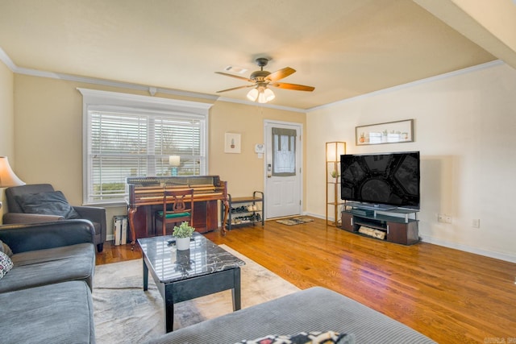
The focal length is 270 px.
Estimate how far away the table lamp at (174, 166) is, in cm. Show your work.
Edges: (174, 155), (174, 176)
Physical span: about 35.7 cm
Apparent span = 176 - 155 = 21 px
Depth = focal length * physical span / apparent span = 270 * 35.7 / 21 = 459.0 cm
